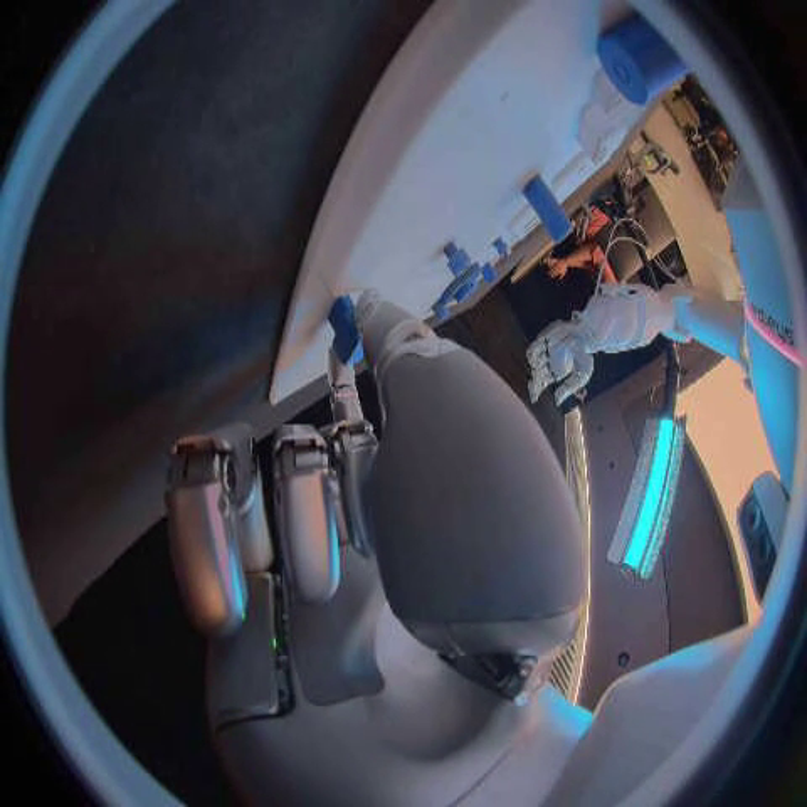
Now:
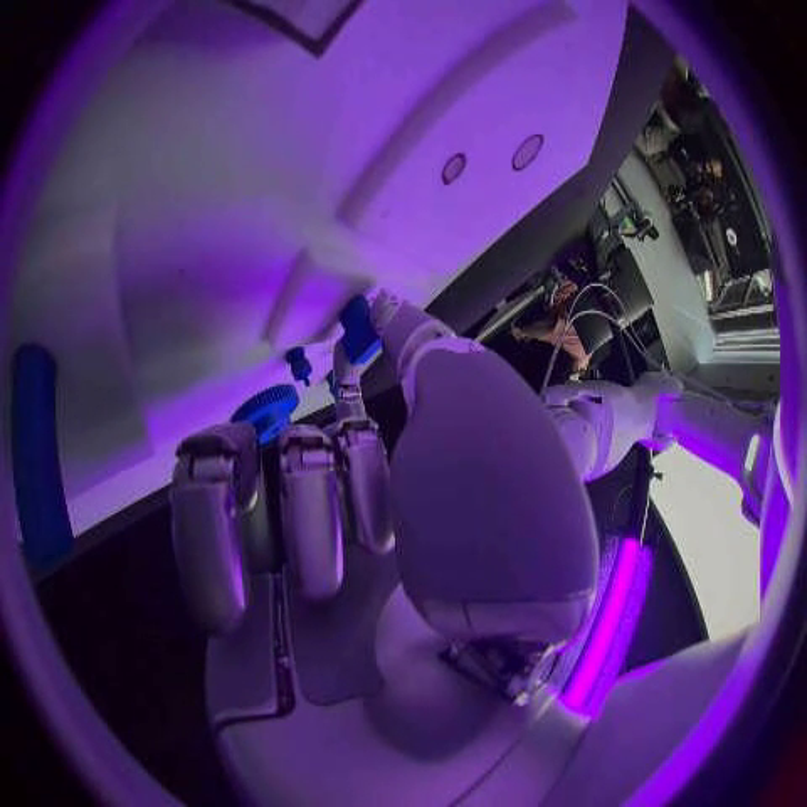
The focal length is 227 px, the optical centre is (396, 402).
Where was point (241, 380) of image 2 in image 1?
[480, 248]
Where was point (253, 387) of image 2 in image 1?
[475, 257]
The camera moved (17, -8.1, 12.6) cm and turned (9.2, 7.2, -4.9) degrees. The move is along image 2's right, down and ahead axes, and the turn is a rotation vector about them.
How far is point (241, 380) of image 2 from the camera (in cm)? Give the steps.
In image 1: (480, 248)
Lens distortion: too large to triangulate
Estimated depth ≈ 12.3 cm
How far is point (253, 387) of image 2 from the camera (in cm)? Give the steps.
In image 1: (475, 257)
Lens distortion: too large to triangulate
Estimated depth ≈ 14.0 cm
